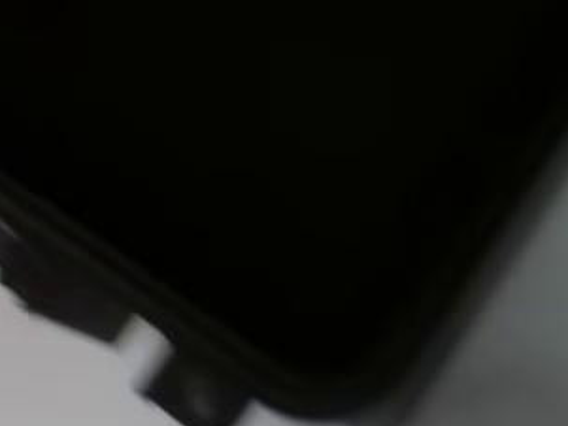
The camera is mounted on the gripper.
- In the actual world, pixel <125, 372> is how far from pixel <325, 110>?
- It comes to 8.6 cm.
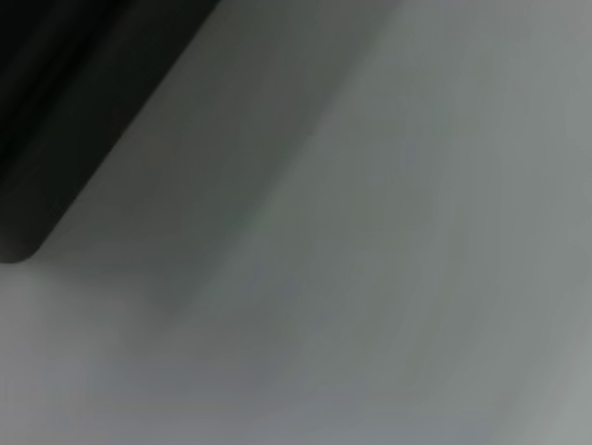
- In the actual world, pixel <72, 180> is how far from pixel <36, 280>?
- It comes to 3.4 cm.
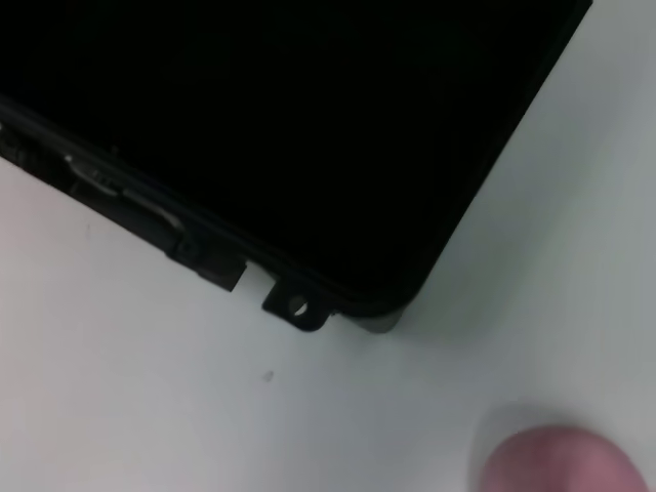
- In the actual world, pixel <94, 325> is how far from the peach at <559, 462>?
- It comes to 20.4 cm.
